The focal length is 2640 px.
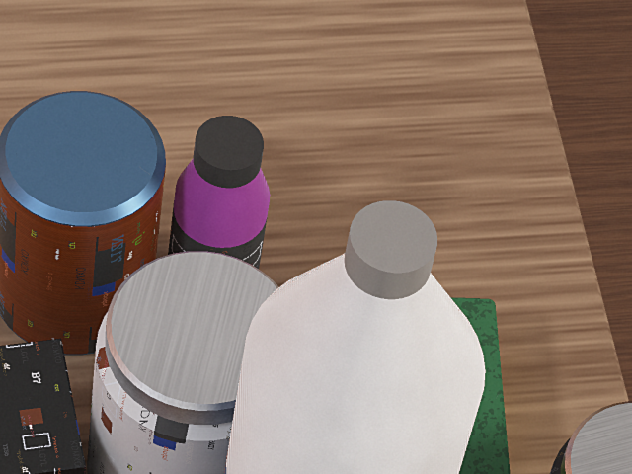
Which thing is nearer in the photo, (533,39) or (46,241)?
(46,241)

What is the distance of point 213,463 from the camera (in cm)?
109.8

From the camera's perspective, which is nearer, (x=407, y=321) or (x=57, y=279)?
(x=407, y=321)

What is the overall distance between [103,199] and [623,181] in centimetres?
115.8

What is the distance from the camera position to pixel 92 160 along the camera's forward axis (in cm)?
114.8

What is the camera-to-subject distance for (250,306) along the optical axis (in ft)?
3.60

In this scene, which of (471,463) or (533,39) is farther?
(533,39)

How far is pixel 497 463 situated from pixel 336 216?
0.18 meters

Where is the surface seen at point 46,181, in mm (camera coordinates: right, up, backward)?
(-116, 24, -1139)

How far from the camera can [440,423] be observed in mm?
933

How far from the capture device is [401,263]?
886 mm

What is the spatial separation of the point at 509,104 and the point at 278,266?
159 mm

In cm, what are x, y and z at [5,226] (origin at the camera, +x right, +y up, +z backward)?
(-13.7, 0.5, -116.2)

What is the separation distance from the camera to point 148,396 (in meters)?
1.07

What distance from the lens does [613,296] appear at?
2.17 m

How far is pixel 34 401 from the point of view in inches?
44.04

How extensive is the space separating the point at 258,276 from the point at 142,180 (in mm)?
75
